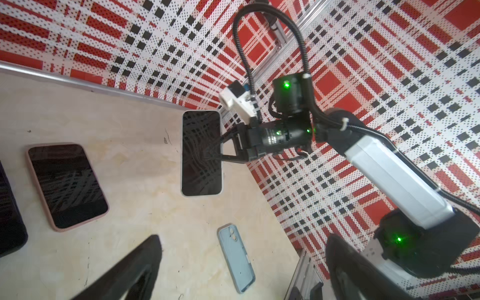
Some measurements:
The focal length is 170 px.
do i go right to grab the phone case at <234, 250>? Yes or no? no
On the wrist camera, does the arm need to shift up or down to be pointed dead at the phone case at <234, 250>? down
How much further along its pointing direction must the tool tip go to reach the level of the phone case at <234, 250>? 240 mm
